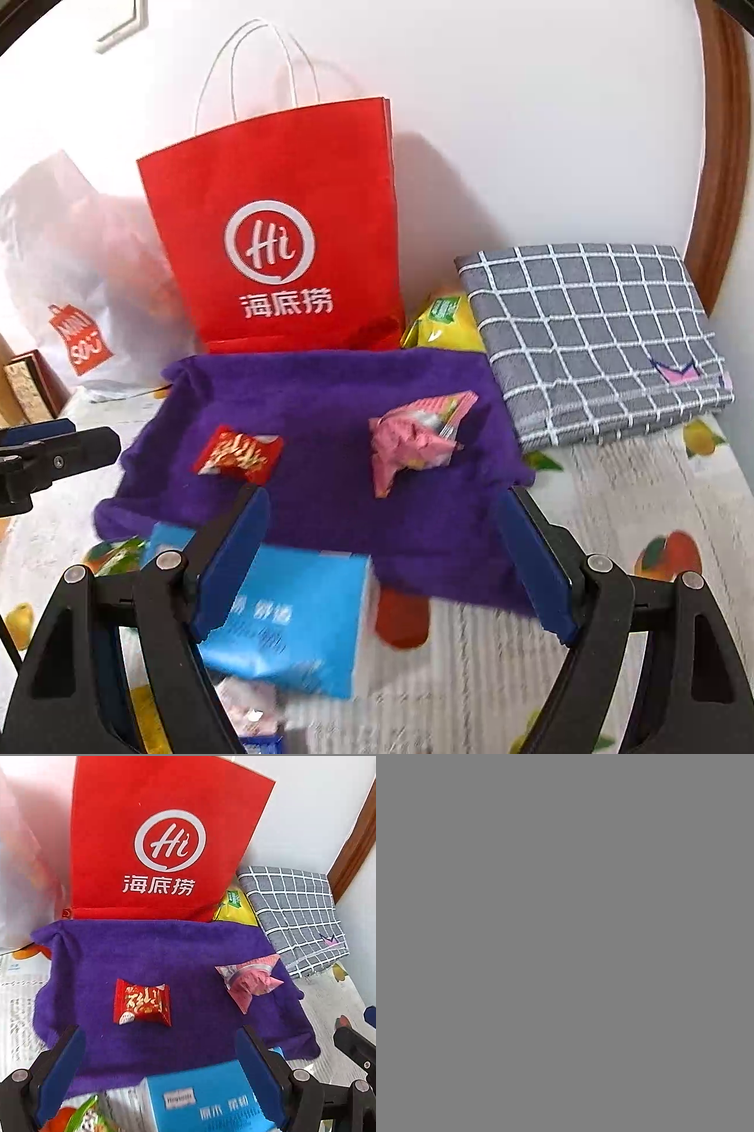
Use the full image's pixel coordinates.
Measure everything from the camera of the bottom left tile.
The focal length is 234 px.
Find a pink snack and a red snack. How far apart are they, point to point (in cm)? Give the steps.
Pink snack: at (248, 978), depth ≈ 28.5 cm
Red snack: at (142, 1003), depth ≈ 25.7 cm
Gap in the image plane ≈ 13.6 cm
Depth gap = 28.5 - 25.7 = 2.8 cm
Distance = sqrt(gap in the image plane^2 + depth gap^2) = sqrt(13.6^2 + 2.8^2) = 13.9 cm
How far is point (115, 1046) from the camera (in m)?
0.241
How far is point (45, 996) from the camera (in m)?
0.224
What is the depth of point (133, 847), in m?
0.236
